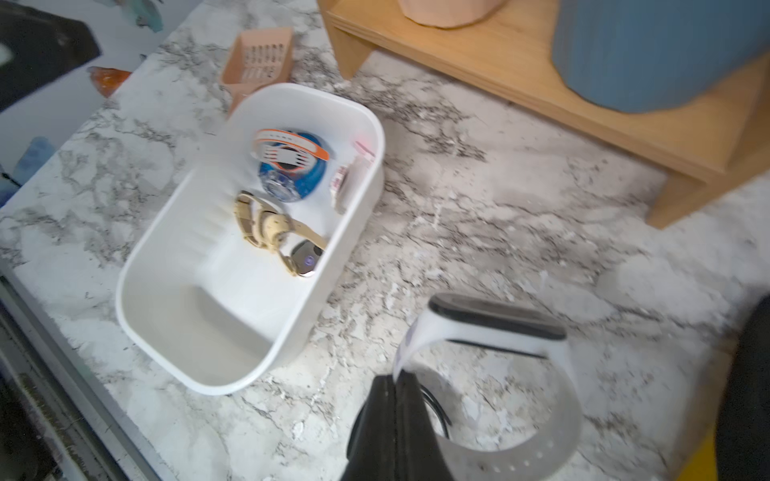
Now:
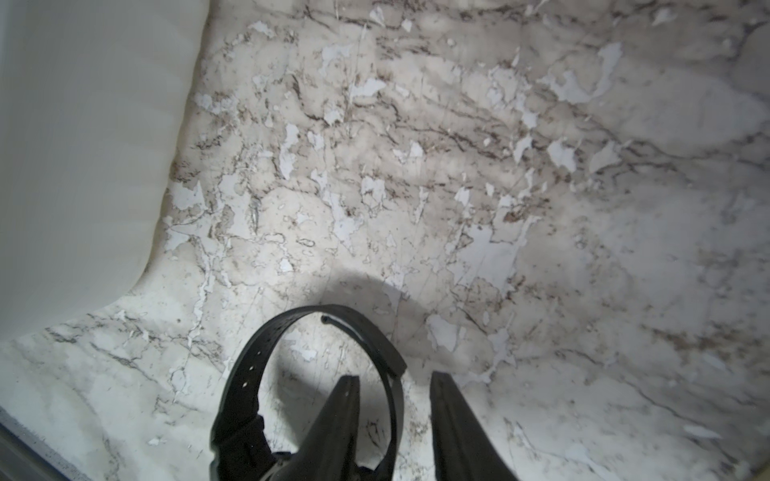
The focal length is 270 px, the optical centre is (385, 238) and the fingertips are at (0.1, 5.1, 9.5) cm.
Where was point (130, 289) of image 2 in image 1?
[288, 362]
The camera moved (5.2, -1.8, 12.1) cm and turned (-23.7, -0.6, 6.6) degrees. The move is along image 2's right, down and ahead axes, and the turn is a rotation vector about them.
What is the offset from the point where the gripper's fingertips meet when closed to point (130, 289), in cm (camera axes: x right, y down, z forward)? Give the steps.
Match in image 1: (288, 362)
Lens distortion: small
Corrected for the turn = (288, 362) rotated by (23.7, 0.6, -6.6) degrees = (308, 251)
Parallax in x = 308 - 130 = 178 px
Pixels from centre = 308 - 385 = -77 px
Depth = (focal length * move right - pixels from centre * move ahead) / parallax = (270 * 5.2 - (-77) * 12.1) / 178 = (1404 - (-931.7)) / 178 = 2335.7 / 178 = 13.1 cm
Right of the camera ≈ -12.4 cm
Down from the camera ≈ 2.3 cm
From the fingertips = (right, down, depth) - fingertips = (-12.4, 2.3, 13.1) - (0.1, 5.1, 9.5) = (-12.5, -2.8, 3.6) cm
Is that point where the fingertips would close? no
